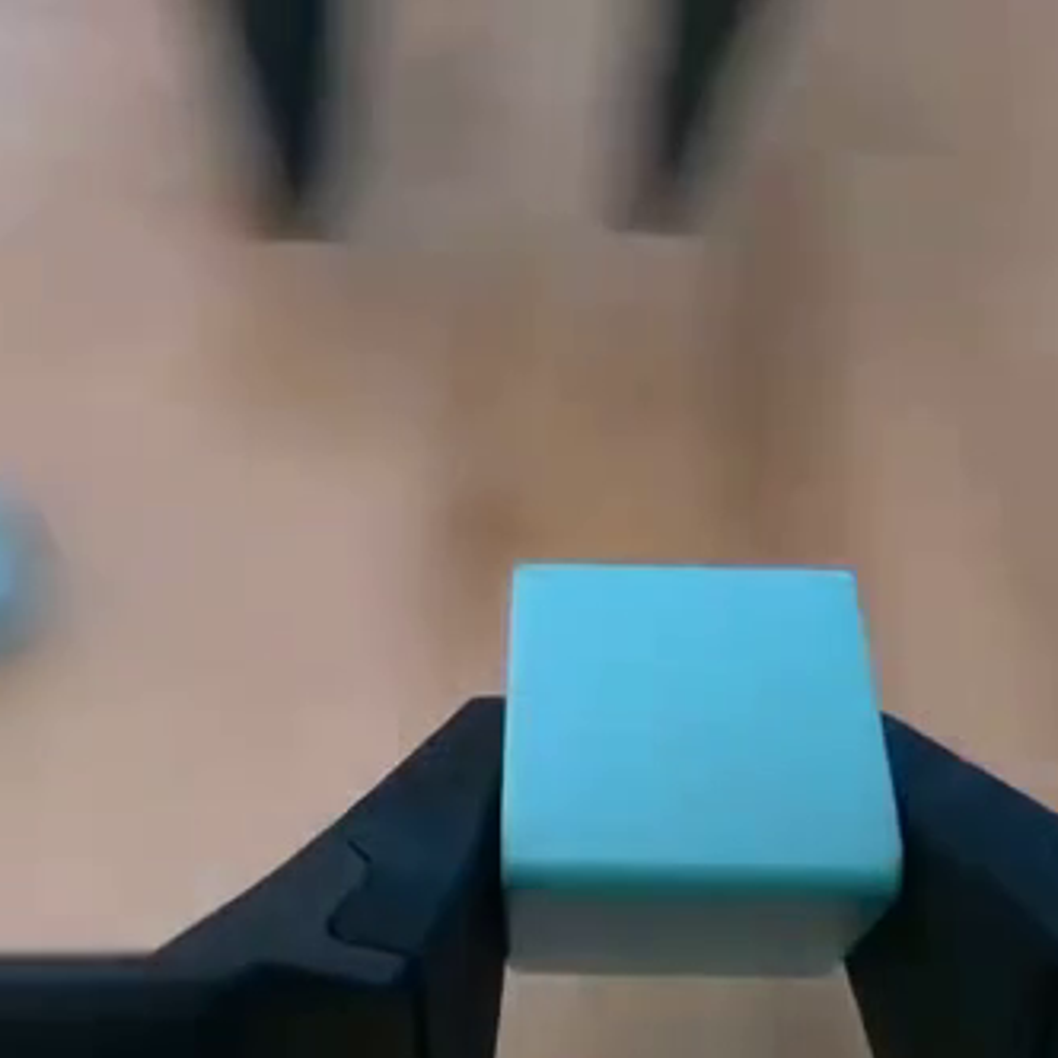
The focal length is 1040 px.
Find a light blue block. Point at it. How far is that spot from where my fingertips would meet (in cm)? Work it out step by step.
Where the fingertips would meet: pixel (655, 761), depth: about 11.0 cm
Light blue block: pixel (696, 772), depth: about 8.1 cm
Ahead = object depth - fingertip depth = 8.1 - 11.0 = -2.9 cm
Right of the fingertips: about 0.1 cm
Down from the fingertips: about -0.4 cm
Straight-line distance = sqrt(ahead^2 + right^2 + down^2) = sqrt((-2.9)^2 + 0.1^2 + (-0.4)^2) = 2.9 cm
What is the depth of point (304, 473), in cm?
18.3
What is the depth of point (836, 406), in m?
0.19
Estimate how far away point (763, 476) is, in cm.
18.5
